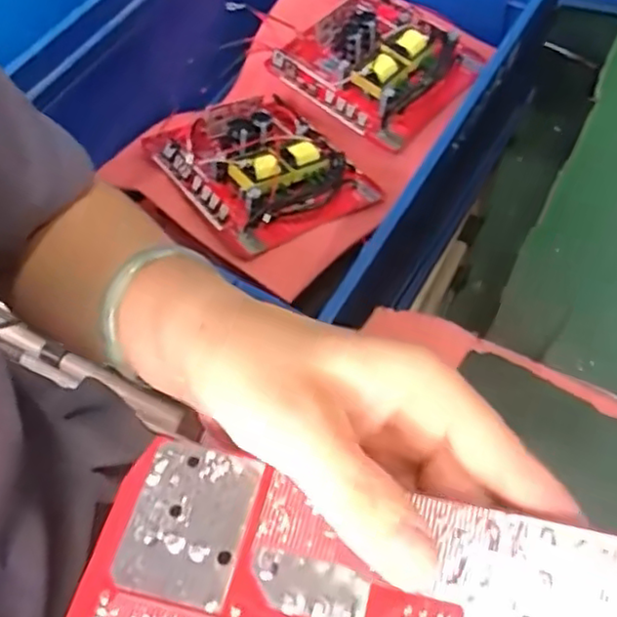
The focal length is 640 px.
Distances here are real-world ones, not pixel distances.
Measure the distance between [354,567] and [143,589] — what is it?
0.060 m

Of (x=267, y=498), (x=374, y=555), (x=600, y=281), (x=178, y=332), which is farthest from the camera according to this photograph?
(x=600, y=281)

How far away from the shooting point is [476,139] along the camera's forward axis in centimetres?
84.3

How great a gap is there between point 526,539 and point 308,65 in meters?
0.665

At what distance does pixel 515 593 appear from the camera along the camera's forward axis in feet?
0.580

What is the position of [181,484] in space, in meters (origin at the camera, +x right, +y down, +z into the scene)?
(-0.039, 0.054, 0.204)

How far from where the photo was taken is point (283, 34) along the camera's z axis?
0.740 metres

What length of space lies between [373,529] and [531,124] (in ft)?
4.337

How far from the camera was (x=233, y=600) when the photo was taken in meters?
0.186

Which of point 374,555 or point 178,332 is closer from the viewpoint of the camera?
point 374,555

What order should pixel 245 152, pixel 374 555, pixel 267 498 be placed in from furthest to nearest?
pixel 245 152
pixel 267 498
pixel 374 555

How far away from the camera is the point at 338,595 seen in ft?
0.601

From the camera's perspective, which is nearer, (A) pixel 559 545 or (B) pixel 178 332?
(A) pixel 559 545

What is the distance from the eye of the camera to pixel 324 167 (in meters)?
0.656

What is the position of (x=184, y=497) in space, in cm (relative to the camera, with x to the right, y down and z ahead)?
(-3.8, 5.7, 20.2)

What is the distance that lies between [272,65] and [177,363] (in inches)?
23.63

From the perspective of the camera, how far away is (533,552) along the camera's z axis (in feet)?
0.594

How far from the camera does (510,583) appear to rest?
178 mm

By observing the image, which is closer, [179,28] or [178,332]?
[178,332]

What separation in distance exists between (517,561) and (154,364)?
0.143 metres

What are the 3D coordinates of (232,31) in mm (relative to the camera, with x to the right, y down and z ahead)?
(-87, -322, 744)

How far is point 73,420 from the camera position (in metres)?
0.430

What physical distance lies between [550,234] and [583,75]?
1184 mm
